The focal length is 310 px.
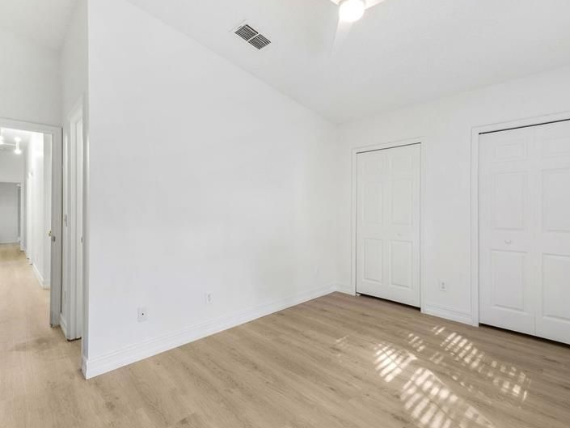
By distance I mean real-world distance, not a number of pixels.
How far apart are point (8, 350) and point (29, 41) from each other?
9.63 ft

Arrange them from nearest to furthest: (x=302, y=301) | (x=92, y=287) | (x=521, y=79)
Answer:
(x=92, y=287)
(x=521, y=79)
(x=302, y=301)

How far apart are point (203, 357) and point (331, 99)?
10.4ft

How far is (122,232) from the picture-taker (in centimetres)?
250

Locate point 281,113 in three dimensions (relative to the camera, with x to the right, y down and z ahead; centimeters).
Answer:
(-4, -125, 384)

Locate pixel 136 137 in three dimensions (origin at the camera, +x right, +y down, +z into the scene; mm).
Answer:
(-1223, -636, 2556)

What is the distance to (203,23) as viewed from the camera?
272 cm

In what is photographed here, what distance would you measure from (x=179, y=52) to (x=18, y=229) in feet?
34.2

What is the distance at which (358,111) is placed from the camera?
162 inches

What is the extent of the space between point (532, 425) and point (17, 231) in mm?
12771

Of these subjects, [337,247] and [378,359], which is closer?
[378,359]

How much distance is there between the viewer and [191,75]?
115 inches

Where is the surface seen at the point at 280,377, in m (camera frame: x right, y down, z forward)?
(-0.03, 1.21, 2.37)

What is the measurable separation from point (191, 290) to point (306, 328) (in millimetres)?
1241

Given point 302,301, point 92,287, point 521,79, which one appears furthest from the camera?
point 302,301

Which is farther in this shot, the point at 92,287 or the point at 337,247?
the point at 337,247

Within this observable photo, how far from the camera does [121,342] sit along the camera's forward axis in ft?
8.19

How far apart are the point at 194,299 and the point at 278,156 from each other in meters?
1.89

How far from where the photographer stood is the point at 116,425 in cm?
184

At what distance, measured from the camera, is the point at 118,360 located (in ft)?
8.08

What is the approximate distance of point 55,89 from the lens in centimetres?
323

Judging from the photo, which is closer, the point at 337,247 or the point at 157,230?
the point at 157,230

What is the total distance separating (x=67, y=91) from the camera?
299 centimetres
